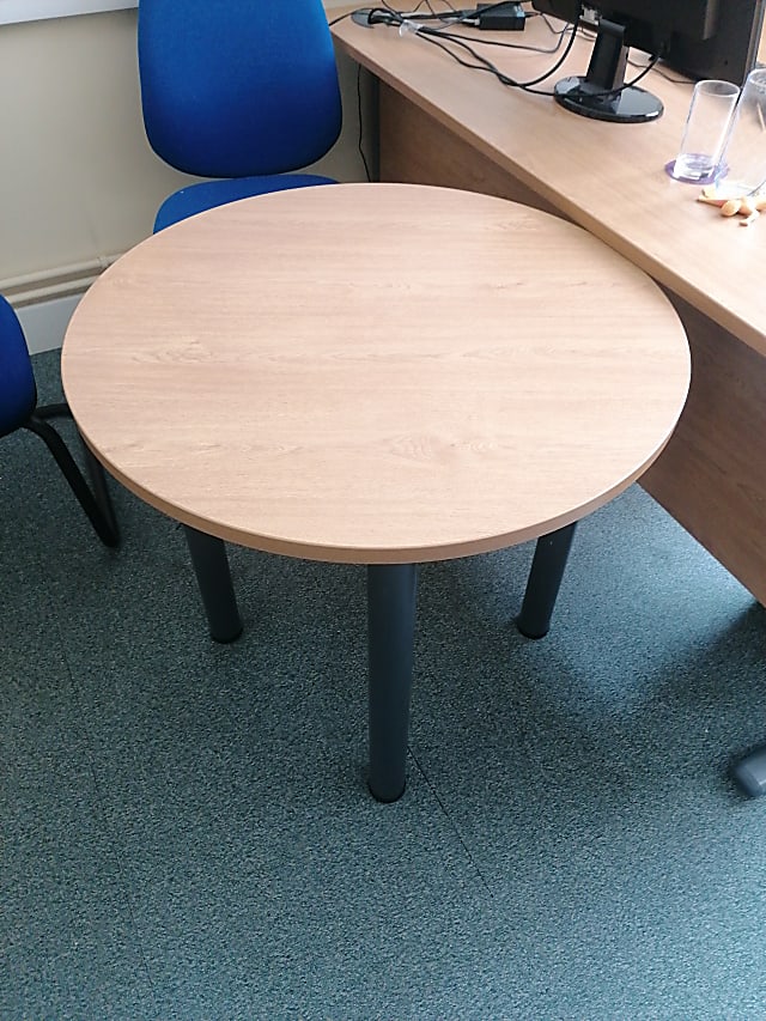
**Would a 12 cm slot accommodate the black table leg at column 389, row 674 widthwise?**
yes

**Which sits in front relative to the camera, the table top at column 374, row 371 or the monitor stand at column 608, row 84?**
table top

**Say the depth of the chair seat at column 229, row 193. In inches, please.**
100

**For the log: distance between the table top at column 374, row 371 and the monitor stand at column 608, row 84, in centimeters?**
89

